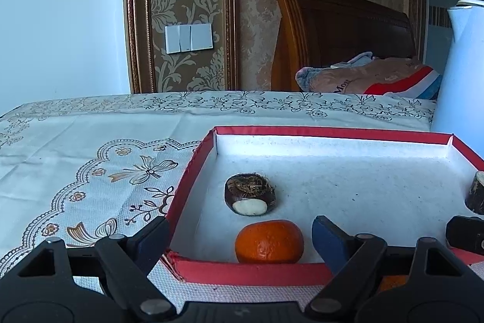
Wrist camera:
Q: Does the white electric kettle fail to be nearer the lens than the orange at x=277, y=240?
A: yes
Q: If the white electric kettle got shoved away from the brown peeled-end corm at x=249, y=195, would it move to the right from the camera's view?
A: yes
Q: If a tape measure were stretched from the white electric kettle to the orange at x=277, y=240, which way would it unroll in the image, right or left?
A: left
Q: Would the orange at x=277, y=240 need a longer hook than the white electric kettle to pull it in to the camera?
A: no
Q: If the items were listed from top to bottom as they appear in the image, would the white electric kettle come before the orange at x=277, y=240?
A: yes
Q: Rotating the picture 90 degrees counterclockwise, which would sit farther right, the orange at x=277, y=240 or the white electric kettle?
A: the orange
